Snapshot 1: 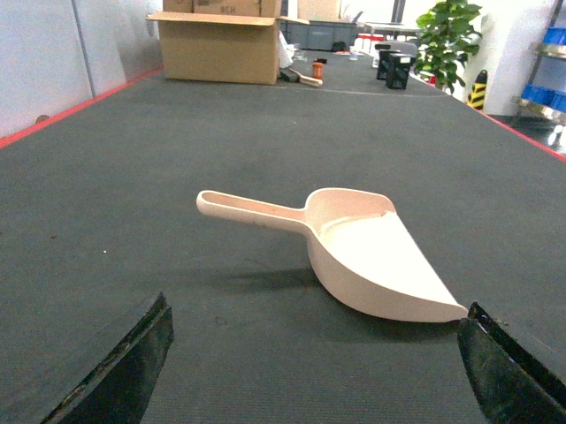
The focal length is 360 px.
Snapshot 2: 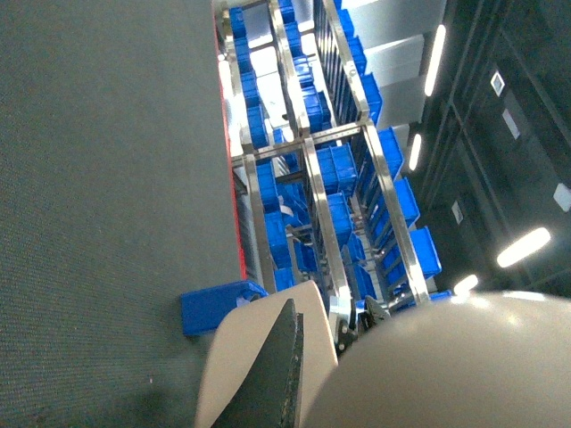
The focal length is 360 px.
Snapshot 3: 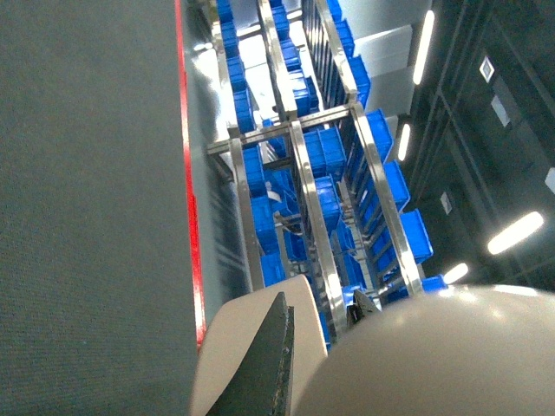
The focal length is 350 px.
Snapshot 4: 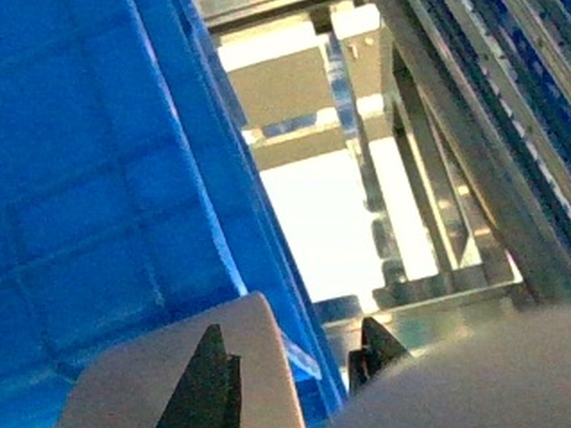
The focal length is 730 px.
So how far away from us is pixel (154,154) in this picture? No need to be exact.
Close to 27 centimeters.

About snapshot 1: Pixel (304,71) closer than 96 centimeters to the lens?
no

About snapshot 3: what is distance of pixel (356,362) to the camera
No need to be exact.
7 centimeters from the camera.

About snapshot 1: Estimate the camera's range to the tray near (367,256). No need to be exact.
The tray near (367,256) sits about 46 centimeters away.

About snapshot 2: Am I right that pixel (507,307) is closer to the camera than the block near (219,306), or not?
yes

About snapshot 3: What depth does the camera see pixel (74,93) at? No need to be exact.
32 centimeters.

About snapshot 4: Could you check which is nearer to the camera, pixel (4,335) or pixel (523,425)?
Pixel (523,425).

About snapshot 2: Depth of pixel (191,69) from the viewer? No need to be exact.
Maybe 68 centimeters.

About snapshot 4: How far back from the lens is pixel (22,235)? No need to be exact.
Close to 26 centimeters.

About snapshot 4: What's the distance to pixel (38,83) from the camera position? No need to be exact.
Depth: 28 centimeters.

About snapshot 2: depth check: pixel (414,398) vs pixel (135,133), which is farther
The farther one is pixel (135,133).

